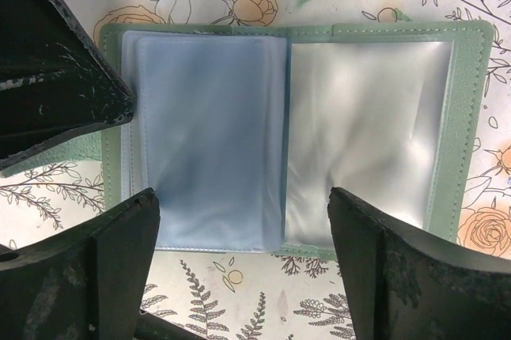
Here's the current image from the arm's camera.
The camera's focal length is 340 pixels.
- Going by the photo, to move the wallet to where the sage-green cover at <469, 35> is, would you go right or left?
= right
- To reach the wallet, which vertical direction in the picture must the sage-green cover at <469, 35> travel?
= down
